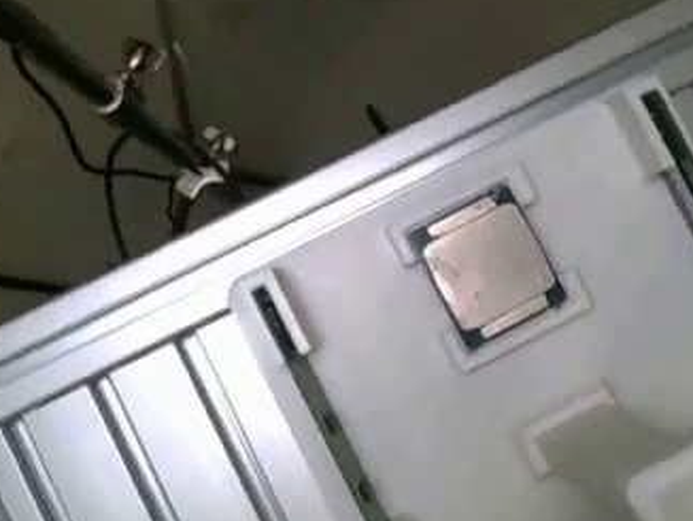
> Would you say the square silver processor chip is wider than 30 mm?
yes
